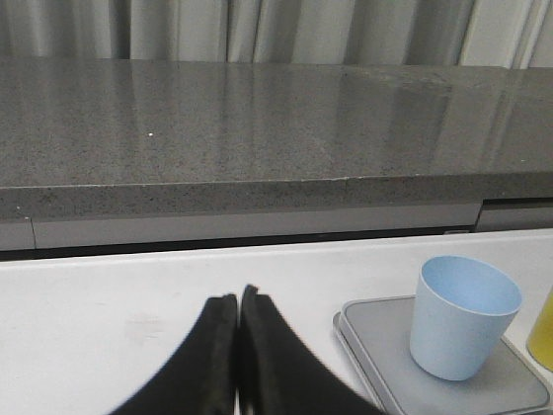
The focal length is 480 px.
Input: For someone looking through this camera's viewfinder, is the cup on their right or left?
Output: Right.
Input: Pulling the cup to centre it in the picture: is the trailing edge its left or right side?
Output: Right.
